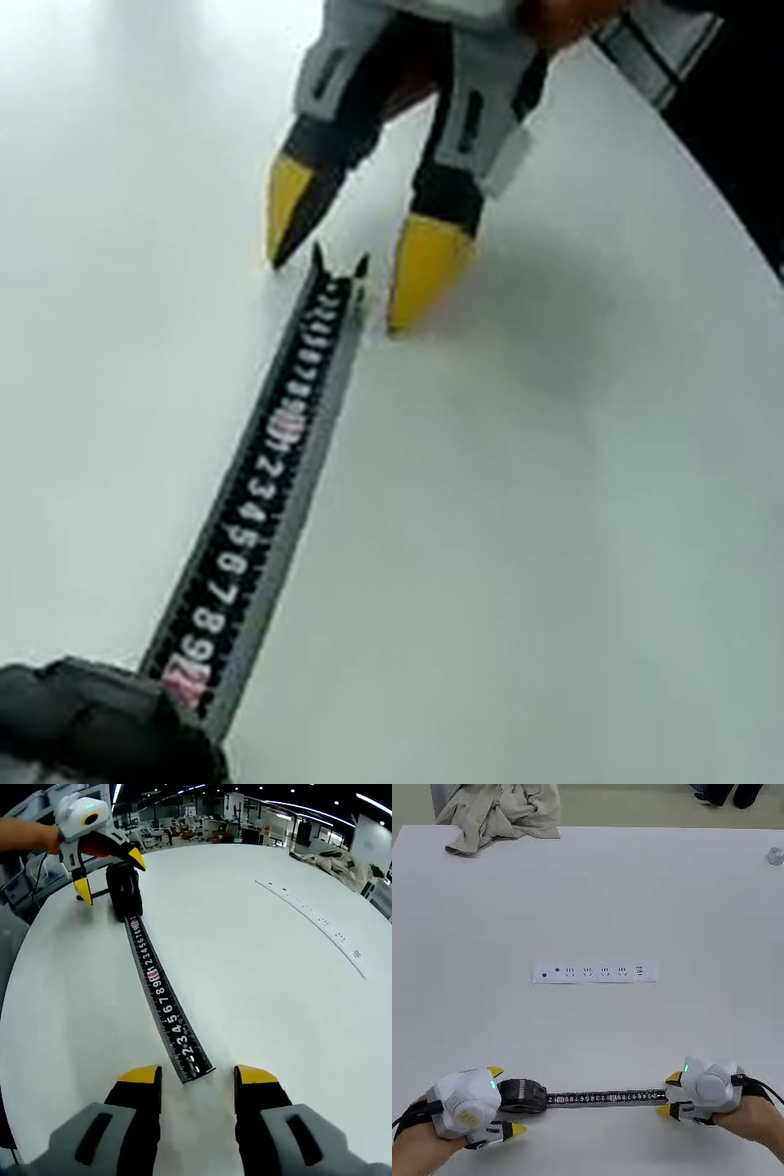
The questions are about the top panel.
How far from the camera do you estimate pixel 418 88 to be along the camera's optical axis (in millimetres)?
354

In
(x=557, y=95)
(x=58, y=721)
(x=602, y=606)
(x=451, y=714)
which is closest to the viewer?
(x=58, y=721)

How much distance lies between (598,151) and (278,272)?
41.7 cm

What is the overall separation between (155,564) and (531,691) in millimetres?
113

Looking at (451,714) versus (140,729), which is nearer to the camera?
(140,729)

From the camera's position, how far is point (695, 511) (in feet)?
0.978

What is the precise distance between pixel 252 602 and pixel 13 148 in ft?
1.185

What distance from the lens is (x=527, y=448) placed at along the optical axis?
11.67 inches

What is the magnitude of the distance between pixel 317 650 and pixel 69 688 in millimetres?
108

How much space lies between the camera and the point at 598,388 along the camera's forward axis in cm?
34.4

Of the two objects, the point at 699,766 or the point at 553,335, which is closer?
the point at 699,766

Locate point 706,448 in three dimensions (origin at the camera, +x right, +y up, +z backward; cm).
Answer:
(14.3, -1.6, -33.6)

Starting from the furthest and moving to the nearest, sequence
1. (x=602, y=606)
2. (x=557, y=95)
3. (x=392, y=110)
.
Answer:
(x=557, y=95), (x=392, y=110), (x=602, y=606)

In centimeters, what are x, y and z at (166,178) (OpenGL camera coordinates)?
(-11.4, 12.0, -41.8)

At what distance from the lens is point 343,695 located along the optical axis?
0.638ft

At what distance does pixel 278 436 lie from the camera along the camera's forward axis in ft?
0.821

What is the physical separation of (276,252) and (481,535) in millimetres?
158

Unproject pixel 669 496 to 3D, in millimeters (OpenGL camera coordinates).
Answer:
(112, -33, -300)

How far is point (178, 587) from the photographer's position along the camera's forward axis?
0.193 meters

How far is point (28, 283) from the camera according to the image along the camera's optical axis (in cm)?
31.1

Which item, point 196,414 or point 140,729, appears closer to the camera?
point 140,729

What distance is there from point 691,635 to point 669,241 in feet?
1.127

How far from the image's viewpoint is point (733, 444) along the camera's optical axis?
346 mm
